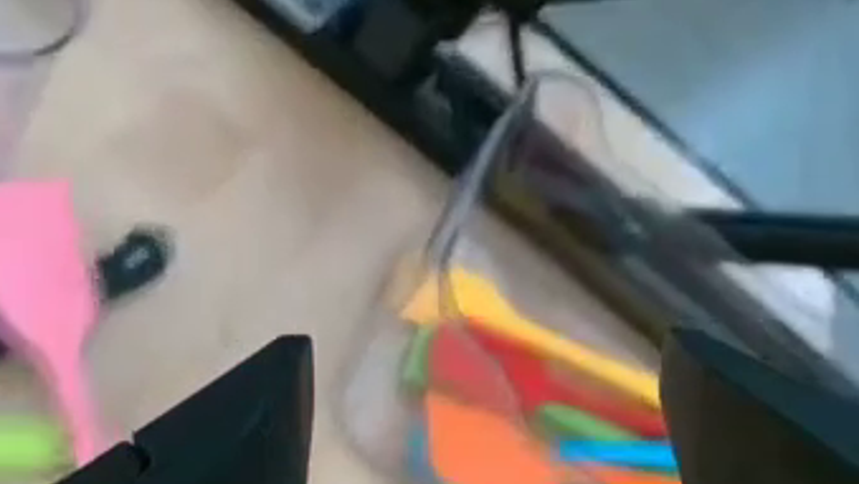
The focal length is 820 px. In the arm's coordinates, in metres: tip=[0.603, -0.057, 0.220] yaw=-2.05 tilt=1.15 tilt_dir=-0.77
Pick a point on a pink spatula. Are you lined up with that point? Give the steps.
Pink spatula: at (34, 269)
Spot straight below the gripper: below the image
Error right in the image ≈ -0.049 m
Error up in the image ≈ 0.113 m
Image right, in the arm's axes = (cos(yaw), sin(yaw)) = (cos(-2.05), sin(-2.05)) = (-0.461, -0.887)
Image up, in the arm's axes = (-sin(yaw), cos(yaw)) = (0.887, -0.461)
Move = error right * image right + error up * image up = -0.049 * (-0.461, -0.887) + 0.113 * (0.887, -0.461) = (0.123, -0.009) m
Goal = tip + move = (0.603, -0.057) + (0.123, -0.009) = (0.726, -0.066) m
Distance to move = sqrt(0.123^2 + (-0.009)^2) = 0.123 m
Lined up (within 0.02 m)? 0.123 >= 0.02, so no
